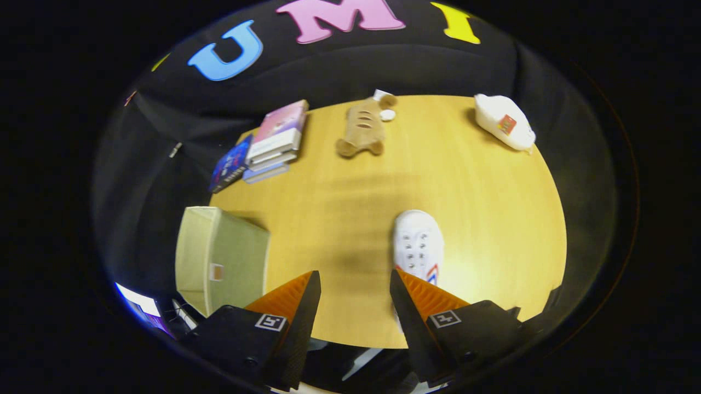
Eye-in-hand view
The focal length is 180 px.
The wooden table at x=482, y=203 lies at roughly 287 millimetres from the camera.
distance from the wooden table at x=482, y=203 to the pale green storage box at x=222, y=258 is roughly 511 millimetres
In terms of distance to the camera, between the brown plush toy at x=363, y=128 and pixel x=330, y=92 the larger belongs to pixel x=330, y=92.
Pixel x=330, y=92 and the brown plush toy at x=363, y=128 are 371 millimetres apart.
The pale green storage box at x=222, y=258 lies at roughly 257 millimetres from the camera.
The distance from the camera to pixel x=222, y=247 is 262 millimetres.
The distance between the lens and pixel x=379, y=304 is 268 millimetres.
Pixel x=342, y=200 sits 389 millimetres from the camera.
